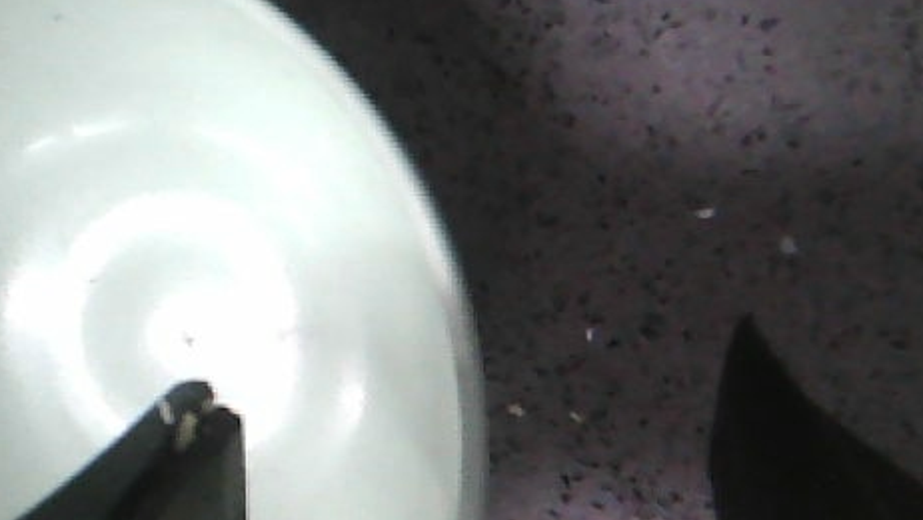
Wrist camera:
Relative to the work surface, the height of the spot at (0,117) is 18mm.
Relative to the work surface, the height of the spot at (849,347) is 0mm.
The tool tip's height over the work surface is 56mm.
